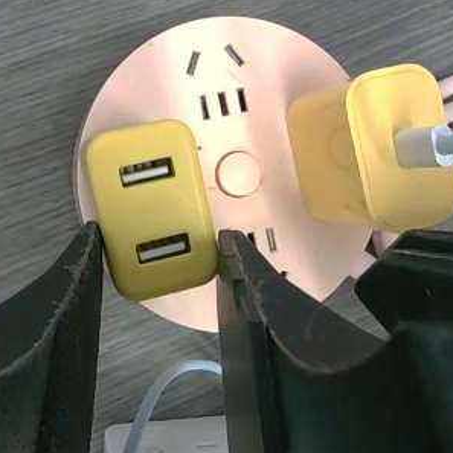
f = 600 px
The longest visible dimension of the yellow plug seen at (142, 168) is 3.8 cm.
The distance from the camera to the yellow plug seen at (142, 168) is 13.6 cm.
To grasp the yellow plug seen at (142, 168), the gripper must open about 2.5 cm.
